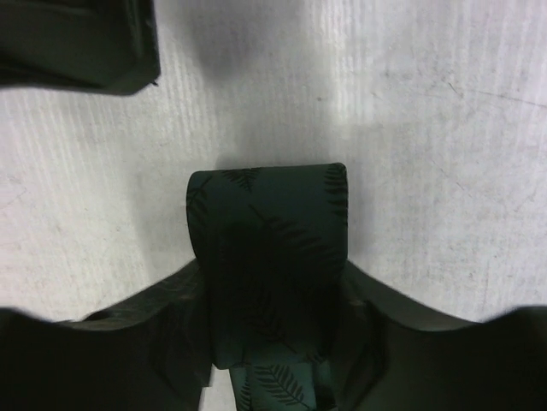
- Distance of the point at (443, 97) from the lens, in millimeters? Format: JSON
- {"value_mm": 127}
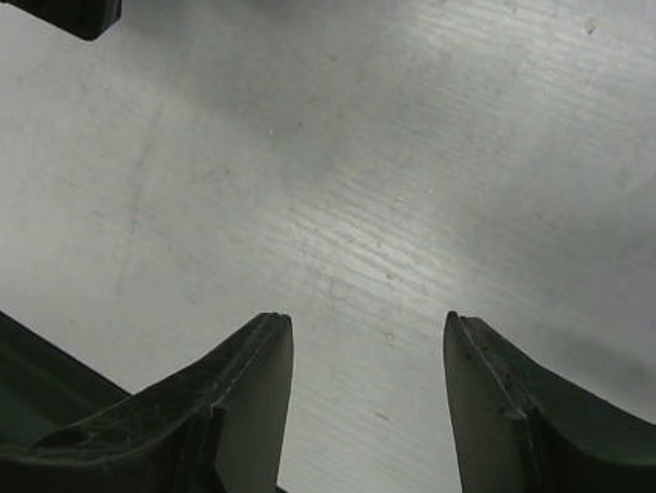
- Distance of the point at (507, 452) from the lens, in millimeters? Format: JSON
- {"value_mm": 85}
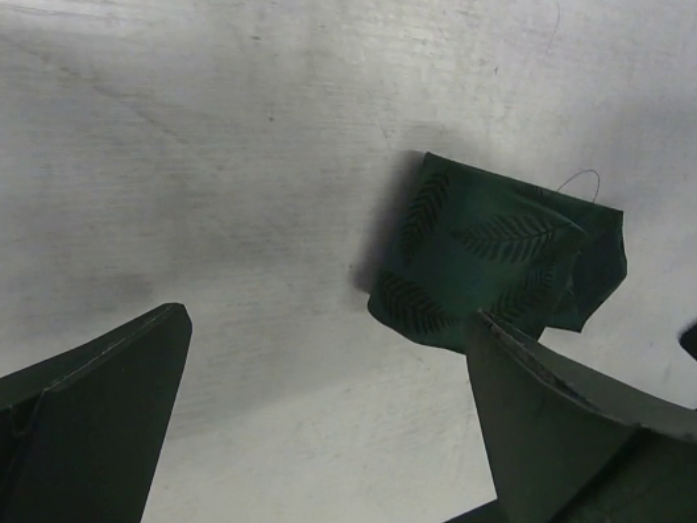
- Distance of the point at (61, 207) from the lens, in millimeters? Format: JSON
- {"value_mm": 155}
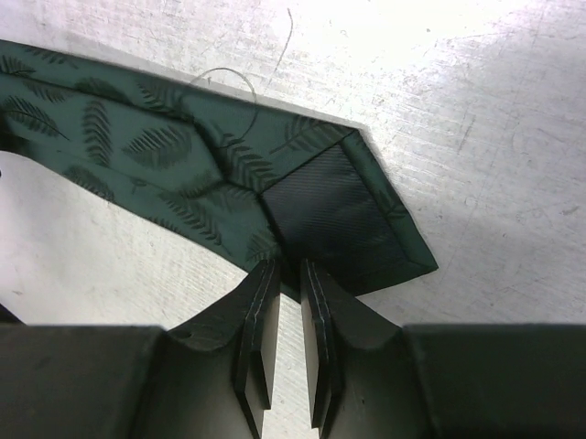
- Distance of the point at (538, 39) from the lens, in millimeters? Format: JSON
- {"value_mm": 93}
